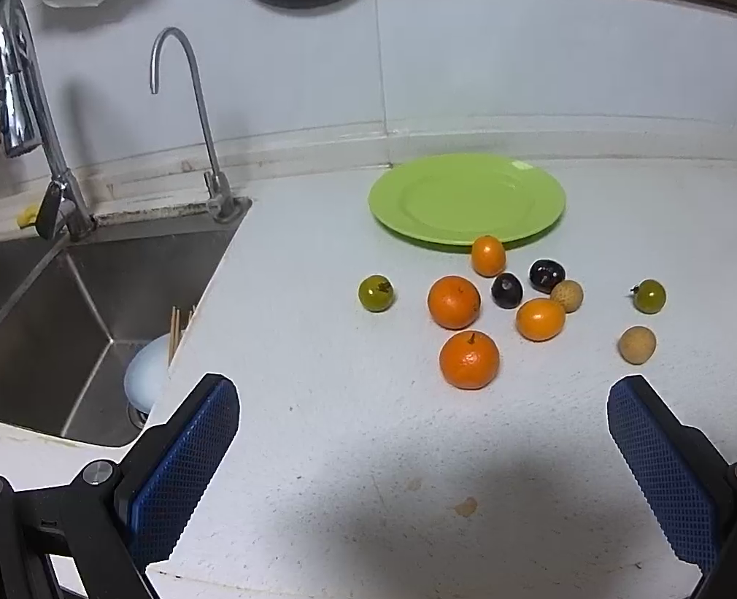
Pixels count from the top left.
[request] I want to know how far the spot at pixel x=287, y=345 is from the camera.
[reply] 34.8 cm
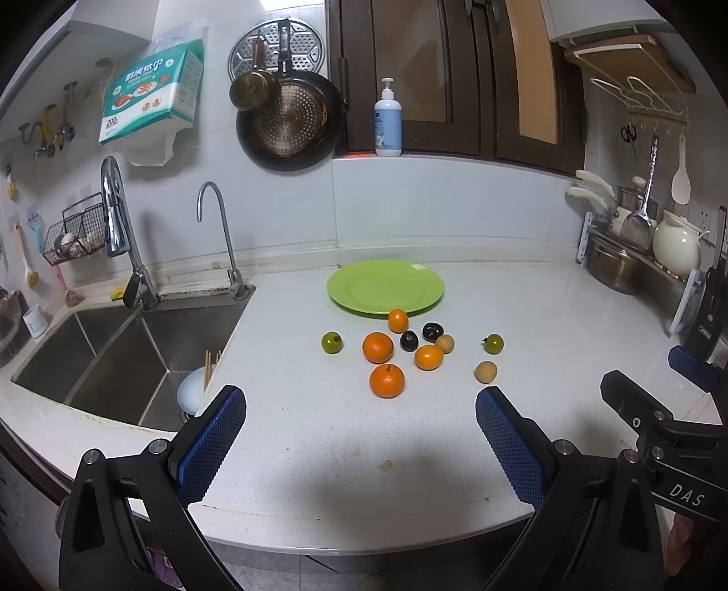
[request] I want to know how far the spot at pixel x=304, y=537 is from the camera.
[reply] 17.1 cm
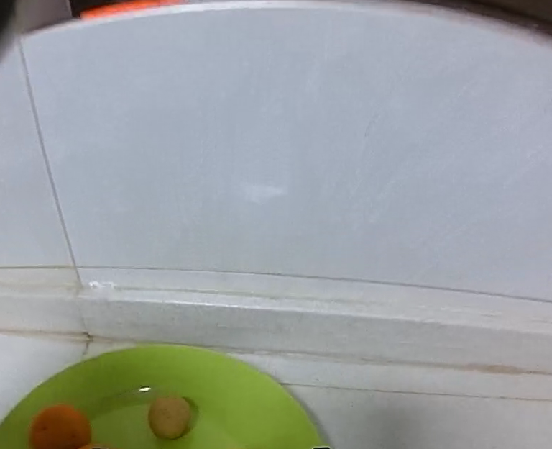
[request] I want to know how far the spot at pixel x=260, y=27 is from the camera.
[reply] 23.0 cm
